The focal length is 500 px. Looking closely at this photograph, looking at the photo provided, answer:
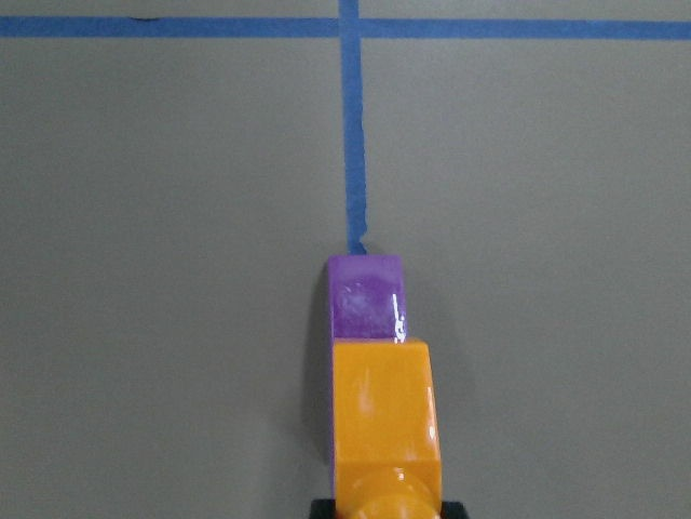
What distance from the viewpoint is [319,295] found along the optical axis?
9.06 inches

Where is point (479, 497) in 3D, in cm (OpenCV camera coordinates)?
(6.1, 11.0, 22.8)

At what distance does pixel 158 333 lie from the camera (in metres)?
0.223

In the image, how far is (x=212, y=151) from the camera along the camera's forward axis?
0.232 meters

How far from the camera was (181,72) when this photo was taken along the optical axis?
0.766ft

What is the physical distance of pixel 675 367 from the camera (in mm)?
241

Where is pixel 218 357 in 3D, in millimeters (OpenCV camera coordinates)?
(-58, 45, 224)

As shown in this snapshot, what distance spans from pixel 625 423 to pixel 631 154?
5.15 inches

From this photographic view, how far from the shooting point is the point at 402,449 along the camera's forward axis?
0.482 ft

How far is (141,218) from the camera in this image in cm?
22.6

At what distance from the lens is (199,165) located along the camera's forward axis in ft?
0.756

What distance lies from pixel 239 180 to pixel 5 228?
10.5 centimetres

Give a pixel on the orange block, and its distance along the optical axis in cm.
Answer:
(385, 416), 15.2 cm

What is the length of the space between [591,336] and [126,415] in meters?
0.217

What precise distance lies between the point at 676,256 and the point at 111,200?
271 mm
